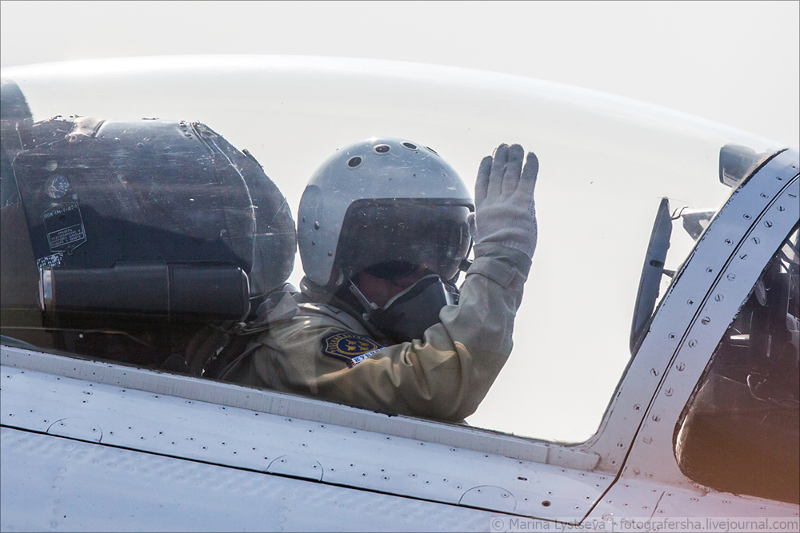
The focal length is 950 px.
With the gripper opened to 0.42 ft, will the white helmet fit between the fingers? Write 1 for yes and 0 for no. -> 0
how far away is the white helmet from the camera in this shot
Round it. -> 6 ft
